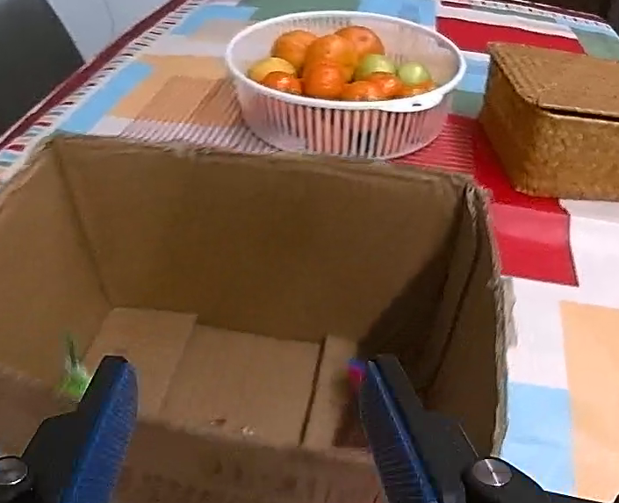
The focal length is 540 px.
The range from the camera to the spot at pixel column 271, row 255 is 30.7 cm.
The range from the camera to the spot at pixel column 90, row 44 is 147.6 cm.
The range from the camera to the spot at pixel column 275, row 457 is 15.8 cm.
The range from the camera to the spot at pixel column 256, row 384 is 33.5 cm.
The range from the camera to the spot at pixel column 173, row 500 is 22.3 cm.
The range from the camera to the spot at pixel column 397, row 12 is 88.4 cm.
